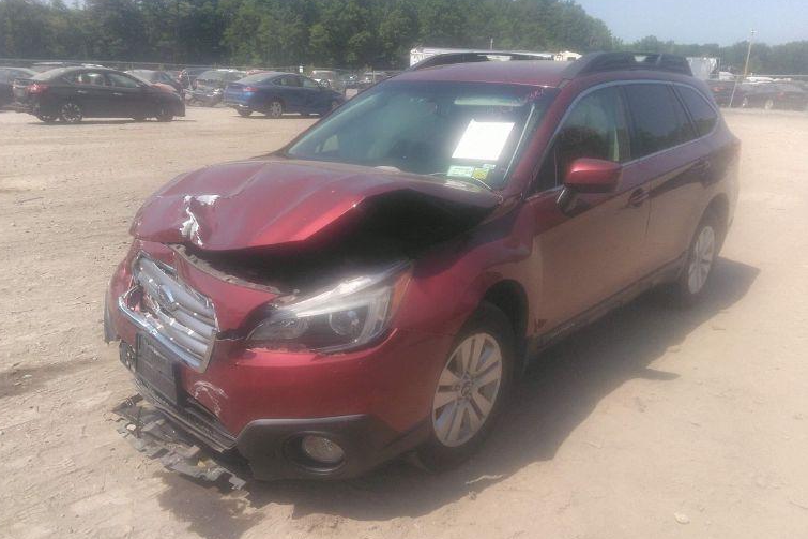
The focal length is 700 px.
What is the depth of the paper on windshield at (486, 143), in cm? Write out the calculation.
Endpoints: (452, 157), (514, 122)
Real size: about 37.5 cm
Apparent size = sqrt((514 - 452)^2 + (157 - 122)^2) = 71 px
Distance from the camera = focal length * real size / apparent size = 700 * 37.5 / 71 = 369.7 cm
